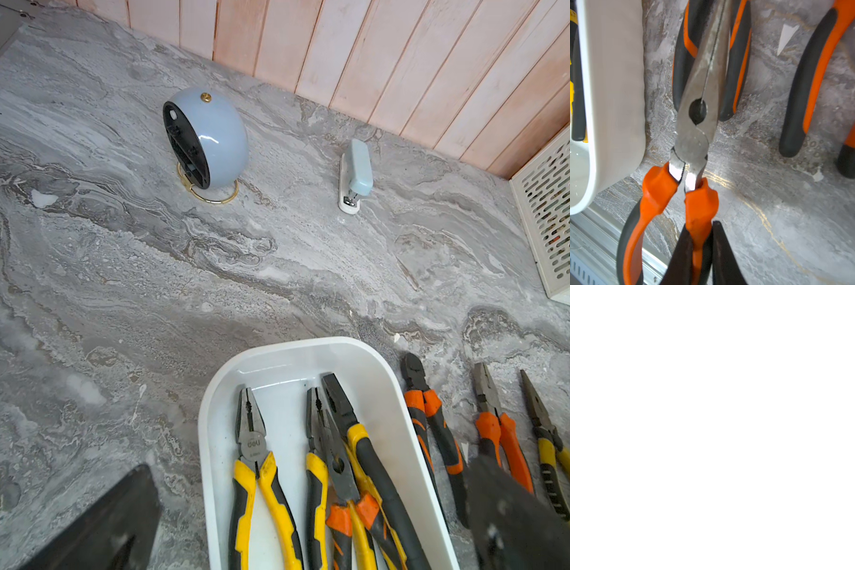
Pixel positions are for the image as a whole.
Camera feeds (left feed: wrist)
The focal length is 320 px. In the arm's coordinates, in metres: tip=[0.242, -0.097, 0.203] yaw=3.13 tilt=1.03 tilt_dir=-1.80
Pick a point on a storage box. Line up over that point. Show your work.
Storage box: at (287, 395)
Spot straight below the gripper: (230, 482)
Gap right in the image ~ 0.045 m
Gap up in the image ~ 0.066 m
Image right, in the arm's axes = (cos(yaw), sin(yaw)) = (cos(3.13), sin(3.13)) = (-1.000, 0.012)
Image up, in the arm's axes = (-sin(yaw), cos(yaw)) = (-0.012, -1.000)
Move = gap right * image right + gap up * image up = 0.045 * (-1.000, 0.012) + 0.066 * (-0.012, -1.000) = (-0.046, -0.065) m
Goal = tip + move = (0.242, -0.097) + (-0.046, -0.065) = (0.196, -0.162) m
Length of the move = sqrt((-0.046)**2 + (-0.065)**2) = 0.080 m
Lined up before the move (within 0.02 m)? 0.080 >= 0.02, so no
